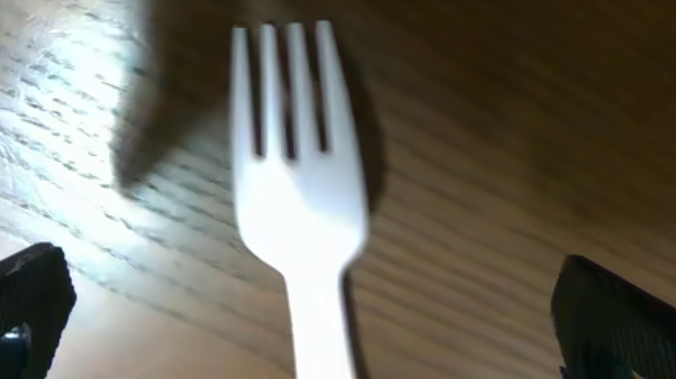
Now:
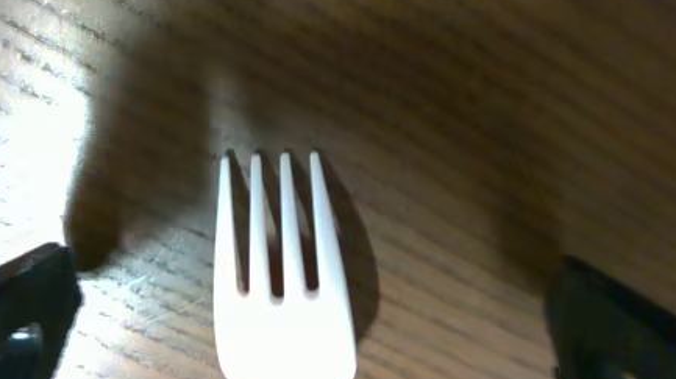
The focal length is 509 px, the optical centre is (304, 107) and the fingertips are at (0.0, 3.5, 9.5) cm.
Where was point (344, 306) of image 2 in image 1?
[354, 166]
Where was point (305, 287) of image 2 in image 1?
[318, 147]
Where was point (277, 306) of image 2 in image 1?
[291, 169]
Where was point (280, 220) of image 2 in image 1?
[291, 88]
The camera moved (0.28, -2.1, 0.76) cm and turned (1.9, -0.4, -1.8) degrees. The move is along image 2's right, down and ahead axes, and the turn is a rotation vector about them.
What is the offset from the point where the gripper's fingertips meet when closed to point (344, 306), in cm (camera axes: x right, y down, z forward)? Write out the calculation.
In image 1: (354, 166)
Lens distortion: small
With the camera's turn undone = (354, 166) rotated by (-1.9, 0.4, 1.8) degrees = (356, 185)
Disparity in y = 185 - 306 = -121 px
Pixels from centre = 185 - 107 = 78 px
Depth = (focal length · move down - pixels from centre · move ahead) / disparity = (509 · (-2.1) - 78 · 0.76) / (-121) = (-1068.9 - 59.28) / (-121) = -1128.18 / (-121) = 9.3 cm
Right of the camera = (x - centre x) · depth / focal length = (344 - 304) · 9.3 / 509 = 0.7 cm
Down from the camera = (y - centre y) · depth / focal length = (306 - 107) · 9.3 / 509 = 3.6 cm
From the fingertips = (right, down, depth) - fingertips = (0.7, 3.6, 9.3) - (0.0, 3.5, 9.5) = (0.7, 0.1, -0.2) cm
Would closing now pinch that exact spot? yes
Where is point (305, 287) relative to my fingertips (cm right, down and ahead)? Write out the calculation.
In image 1: (318, 147)
Lens distortion: small
With the camera's turn undone = (318, 147) rotated by (-1.9, 0.4, 1.8) degrees = (320, 165)
Disparity in y = 165 - 287 = -122 px
Pixels from centre = 165 - 107 = 58 px
Depth = (focal length · move down - pixels from centre · move ahead) / disparity = (509 · (-2.1) - 58 · 0.76) / (-122) = (-1068.9 - 44.08) / (-122) = -1112.98 / (-122) = 9.1 cm
Right of the camera = (x - centre x) · depth / focal length = (305 - 304) · 9.1 / 509 = 0.0 cm
Down from the camera = (y - centre y) · depth / focal length = (287 - 107) · 9.1 / 509 = 3.2 cm
From the fingertips = (right, down, depth) - fingertips = (0.0, 3.2, 9.1) - (0.0, 3.5, 9.5) = (0.0, -0.3, -0.4) cm
Would closing now pinch that exact spot? yes
